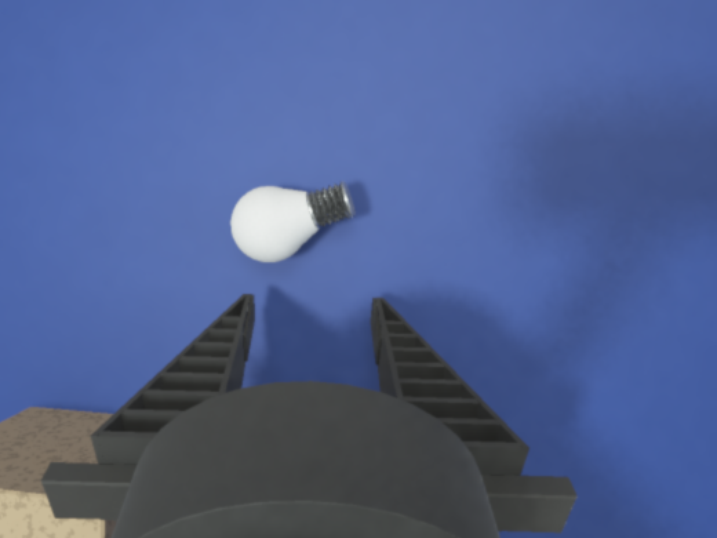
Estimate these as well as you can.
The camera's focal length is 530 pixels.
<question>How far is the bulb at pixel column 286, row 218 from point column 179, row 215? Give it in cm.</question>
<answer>About 5.6 centimeters, straight-line.</answer>
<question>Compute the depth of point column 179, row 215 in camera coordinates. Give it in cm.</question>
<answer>That's 20.7 centimeters.</answer>
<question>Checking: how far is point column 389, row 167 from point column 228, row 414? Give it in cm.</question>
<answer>Best guess: 12.3 centimeters.</answer>
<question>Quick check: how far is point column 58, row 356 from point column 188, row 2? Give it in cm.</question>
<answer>Around 15.7 centimeters.</answer>
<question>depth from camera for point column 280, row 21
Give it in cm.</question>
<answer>Point column 280, row 21 sits about 19.5 centimeters away.</answer>
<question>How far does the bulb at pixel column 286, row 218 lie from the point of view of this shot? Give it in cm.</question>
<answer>17.8 centimeters from the camera.</answer>
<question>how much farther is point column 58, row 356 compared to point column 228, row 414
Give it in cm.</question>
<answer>Something like 12.0 centimeters.</answer>
